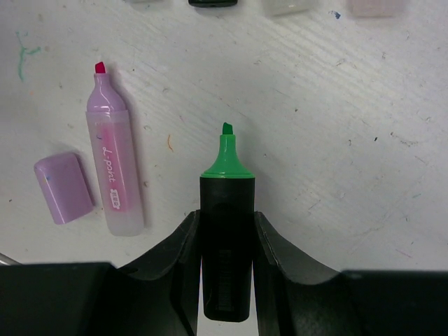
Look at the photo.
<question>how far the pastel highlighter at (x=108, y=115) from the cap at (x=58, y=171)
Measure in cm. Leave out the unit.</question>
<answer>4.9</answer>
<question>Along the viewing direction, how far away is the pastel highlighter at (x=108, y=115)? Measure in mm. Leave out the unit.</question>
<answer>148</answer>
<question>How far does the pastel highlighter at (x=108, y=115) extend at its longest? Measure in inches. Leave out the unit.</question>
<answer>4.0</answer>
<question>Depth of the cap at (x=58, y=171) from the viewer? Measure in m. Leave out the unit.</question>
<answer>0.162</answer>
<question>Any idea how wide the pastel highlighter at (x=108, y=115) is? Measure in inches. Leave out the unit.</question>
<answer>0.9</answer>
